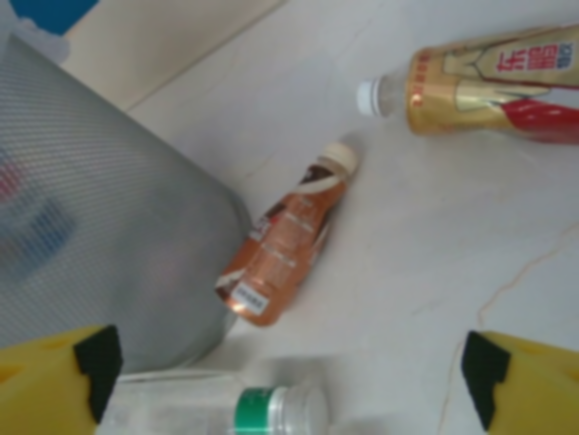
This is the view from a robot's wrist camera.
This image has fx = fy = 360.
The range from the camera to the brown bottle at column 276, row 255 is 272 millimeters.
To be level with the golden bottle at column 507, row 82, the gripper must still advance 159 millimeters.
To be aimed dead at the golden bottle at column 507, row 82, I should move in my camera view up.
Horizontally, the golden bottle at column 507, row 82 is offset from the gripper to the right.
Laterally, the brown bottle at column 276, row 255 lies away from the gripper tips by 12 millimeters left.
